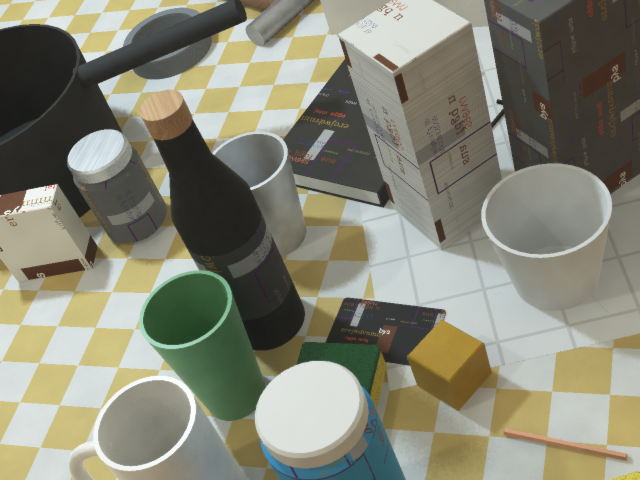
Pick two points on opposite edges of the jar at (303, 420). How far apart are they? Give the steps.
Actual span ~ 7.0 cm
Edge pixels: (255, 420), (380, 420)
Span in pixels = 380 - 255 = 125 px
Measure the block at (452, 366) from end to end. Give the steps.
Actual span ~ 5.2 cm
Edge pixels: (422, 340), (477, 388)
Span in pixels = sqrt((477 - 422)**2 + (388 - 340)**2) = 73 px
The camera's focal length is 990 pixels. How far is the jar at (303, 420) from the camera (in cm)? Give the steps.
Depth = focal length * actual span / span in pixels = 990 * 7.0 / 125 = 55.4 cm
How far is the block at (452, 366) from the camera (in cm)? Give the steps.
Depth = focal length * actual span / span in pixels = 990 * 5.2 / 73 = 70.5 cm
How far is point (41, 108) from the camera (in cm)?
107.2
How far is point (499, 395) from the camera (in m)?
0.697
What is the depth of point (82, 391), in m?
0.805
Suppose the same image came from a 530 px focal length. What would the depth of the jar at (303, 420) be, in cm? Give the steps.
Depth = focal length * actual span / span in pixels = 530 * 7.0 / 125 = 29.7 cm
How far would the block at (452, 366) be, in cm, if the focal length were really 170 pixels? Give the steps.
Depth = focal length * actual span / span in pixels = 170 * 5.2 / 73 = 12.1 cm
